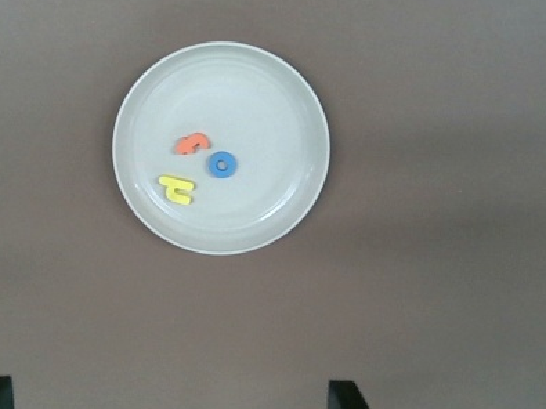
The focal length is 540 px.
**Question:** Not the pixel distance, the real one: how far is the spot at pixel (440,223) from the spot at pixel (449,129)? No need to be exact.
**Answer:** 9 cm.

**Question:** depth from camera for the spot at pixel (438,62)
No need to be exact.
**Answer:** 50 cm.

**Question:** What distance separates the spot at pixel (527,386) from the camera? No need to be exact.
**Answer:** 61 cm.

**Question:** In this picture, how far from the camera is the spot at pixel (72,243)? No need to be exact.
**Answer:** 53 cm.

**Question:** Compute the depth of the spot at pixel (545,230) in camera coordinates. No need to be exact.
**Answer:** 56 cm.

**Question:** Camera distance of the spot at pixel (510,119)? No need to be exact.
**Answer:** 52 cm.

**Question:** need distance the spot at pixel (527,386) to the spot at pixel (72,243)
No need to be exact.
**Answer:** 51 cm.

